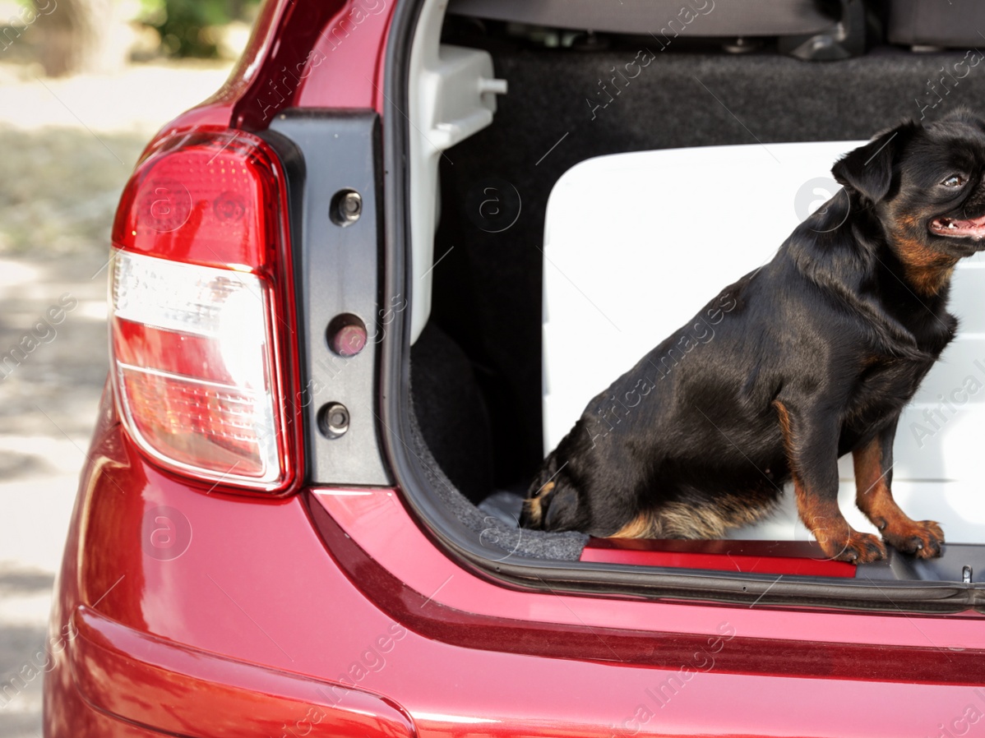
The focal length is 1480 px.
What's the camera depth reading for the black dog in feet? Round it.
5 ft.
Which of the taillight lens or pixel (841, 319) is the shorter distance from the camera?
The taillight lens.
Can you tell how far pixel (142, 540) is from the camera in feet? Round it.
5 ft.
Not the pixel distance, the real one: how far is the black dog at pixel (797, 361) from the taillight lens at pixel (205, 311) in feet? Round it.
2 ft.
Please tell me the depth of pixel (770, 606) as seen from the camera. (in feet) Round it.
4 ft.
